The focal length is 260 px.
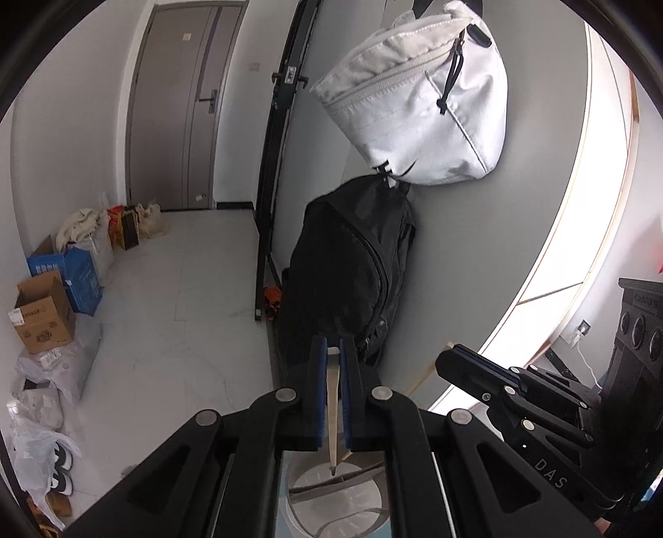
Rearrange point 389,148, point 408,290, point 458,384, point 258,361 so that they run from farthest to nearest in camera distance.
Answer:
point 258,361 → point 408,290 → point 389,148 → point 458,384

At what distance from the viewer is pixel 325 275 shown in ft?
1.327

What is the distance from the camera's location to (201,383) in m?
0.778

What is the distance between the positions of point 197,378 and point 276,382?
0.296m

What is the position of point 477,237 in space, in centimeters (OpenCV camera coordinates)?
(19.7, -6.0, 29.9)

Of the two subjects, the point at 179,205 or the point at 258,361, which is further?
the point at 179,205

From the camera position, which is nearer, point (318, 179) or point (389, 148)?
point (389, 148)

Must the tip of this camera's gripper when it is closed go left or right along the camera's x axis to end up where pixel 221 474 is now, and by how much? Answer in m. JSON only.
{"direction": "left", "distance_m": 0.032}

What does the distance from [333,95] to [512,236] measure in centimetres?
26.0

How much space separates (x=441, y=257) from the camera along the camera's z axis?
0.363 meters

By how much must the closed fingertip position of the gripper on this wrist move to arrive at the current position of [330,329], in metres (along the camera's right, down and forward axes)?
(0.000, 0.040, 0.270)

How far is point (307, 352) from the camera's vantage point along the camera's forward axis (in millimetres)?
461

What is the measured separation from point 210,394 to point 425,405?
70.8 centimetres

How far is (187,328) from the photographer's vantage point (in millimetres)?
963

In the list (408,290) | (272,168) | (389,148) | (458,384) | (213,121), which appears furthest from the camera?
(213,121)

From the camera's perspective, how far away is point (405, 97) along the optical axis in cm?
18.7

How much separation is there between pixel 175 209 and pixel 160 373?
174.6cm

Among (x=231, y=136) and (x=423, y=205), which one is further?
(x=231, y=136)

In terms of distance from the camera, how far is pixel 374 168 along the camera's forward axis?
293mm

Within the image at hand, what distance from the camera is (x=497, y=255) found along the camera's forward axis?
27.3 centimetres

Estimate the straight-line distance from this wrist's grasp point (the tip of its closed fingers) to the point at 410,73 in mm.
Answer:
229

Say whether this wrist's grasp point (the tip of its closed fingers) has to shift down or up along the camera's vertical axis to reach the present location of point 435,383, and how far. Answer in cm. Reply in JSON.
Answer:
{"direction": "down", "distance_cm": 13.4}

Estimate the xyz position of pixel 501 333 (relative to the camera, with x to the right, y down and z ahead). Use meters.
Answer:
(0.257, 0.077, 0.319)

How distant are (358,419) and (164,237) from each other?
75.18 inches

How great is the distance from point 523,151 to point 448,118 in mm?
105

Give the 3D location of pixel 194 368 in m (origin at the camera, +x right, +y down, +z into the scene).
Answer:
(-0.512, 0.322, 0.819)

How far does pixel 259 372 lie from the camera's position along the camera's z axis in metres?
0.887
